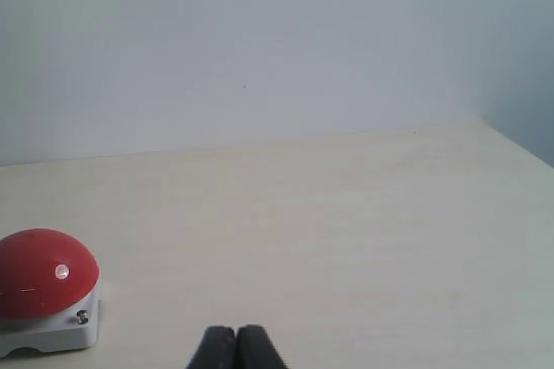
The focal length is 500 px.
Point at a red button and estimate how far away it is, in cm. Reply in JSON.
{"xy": [35, 272], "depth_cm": 35.6}
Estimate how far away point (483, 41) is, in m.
0.66
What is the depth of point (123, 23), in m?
0.60
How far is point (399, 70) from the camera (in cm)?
67.2
